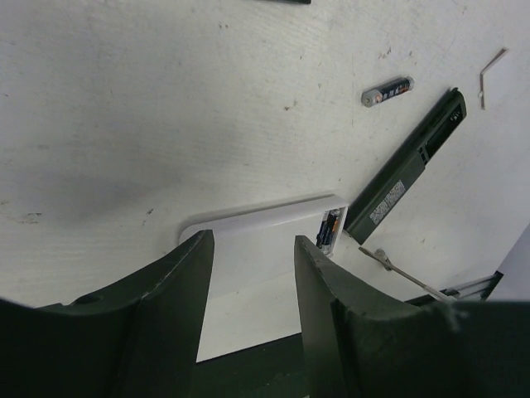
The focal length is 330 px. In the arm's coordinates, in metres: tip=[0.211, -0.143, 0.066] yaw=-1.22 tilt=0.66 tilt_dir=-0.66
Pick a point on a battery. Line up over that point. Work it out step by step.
Battery: at (376, 95)
Going straight down, the gripper lands at: (203, 190)
Gap right in the picture ≈ 0.122 m
Gap up in the picture ≈ 0.040 m
Picture right, in the arm's axes = (cos(yaw), sin(yaw)) = (cos(-1.22), sin(-1.22)) = (0.344, -0.939)
Picture up, in the arm's axes = (-sin(yaw), cos(yaw)) = (0.939, 0.344)
Move = gap right × picture right + gap up × picture up = 0.122 × (0.344, -0.939) + 0.040 × (0.939, 0.344) = (0.080, -0.101) m
New position = tip + move = (0.211, -0.143) + (0.080, -0.101) = (0.291, -0.244) m
Distance to move = √(0.080² + (-0.101)²) = 0.129 m
Lined up already (within 0.02 m)? 0.129 ≥ 0.02, so no
